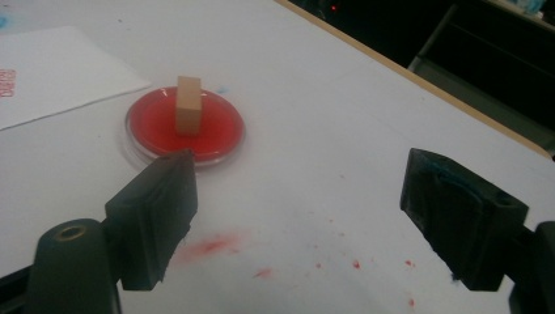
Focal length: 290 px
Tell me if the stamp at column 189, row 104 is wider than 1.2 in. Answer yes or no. no
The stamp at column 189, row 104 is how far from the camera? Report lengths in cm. The depth is 17.4 cm.
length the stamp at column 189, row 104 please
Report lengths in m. Maybe 0.039 m.
